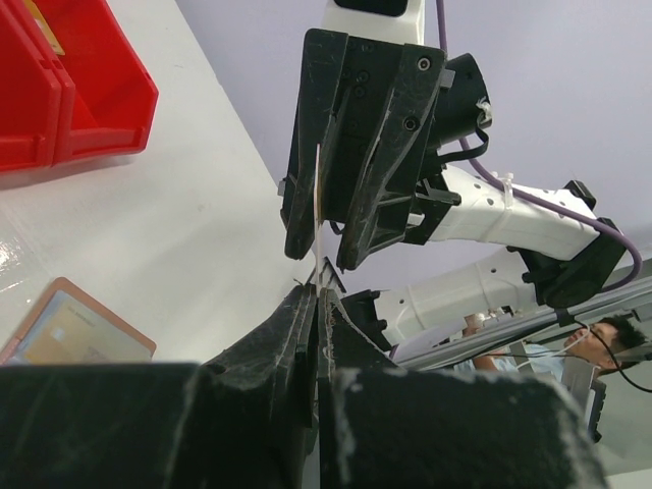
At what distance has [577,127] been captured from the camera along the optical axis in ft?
2.292

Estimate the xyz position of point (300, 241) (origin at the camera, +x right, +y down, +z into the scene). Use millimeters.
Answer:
(-13, -3, 168)

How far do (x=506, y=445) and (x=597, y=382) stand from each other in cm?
81.1

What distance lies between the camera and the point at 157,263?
1.355ft

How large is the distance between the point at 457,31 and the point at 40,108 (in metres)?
0.631

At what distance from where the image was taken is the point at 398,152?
0.615 feet

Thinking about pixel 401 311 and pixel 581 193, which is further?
pixel 401 311

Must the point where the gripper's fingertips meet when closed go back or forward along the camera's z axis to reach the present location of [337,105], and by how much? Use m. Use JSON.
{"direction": "forward", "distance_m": 0.055}

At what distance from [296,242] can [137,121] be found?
1.068 feet

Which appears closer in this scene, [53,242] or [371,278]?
[53,242]

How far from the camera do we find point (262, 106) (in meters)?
0.767

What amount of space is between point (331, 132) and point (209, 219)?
37.2cm

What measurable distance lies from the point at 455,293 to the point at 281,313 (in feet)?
1.391

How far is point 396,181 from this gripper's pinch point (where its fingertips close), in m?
0.096

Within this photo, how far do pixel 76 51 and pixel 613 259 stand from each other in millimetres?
586

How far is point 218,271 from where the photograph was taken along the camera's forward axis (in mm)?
504

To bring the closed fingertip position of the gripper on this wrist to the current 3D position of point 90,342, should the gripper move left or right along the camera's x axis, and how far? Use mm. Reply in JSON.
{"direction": "left", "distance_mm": 182}

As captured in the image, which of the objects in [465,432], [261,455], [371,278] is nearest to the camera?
[465,432]

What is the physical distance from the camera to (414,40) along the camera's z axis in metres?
0.210

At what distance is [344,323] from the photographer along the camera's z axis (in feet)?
0.338

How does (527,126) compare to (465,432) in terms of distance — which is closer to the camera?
(465,432)

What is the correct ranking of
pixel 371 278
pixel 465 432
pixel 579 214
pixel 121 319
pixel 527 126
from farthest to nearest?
pixel 371 278
pixel 527 126
pixel 579 214
pixel 121 319
pixel 465 432

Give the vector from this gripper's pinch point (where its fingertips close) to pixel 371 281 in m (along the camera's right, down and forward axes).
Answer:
(0.094, 0.057, 0.726)

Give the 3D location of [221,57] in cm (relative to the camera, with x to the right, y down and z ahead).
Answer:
(-20.5, -36.0, 74.8)

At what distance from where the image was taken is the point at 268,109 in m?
0.768

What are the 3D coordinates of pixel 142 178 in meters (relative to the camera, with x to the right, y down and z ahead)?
(-0.210, -0.078, 0.442)

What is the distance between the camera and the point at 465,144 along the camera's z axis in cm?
30.5
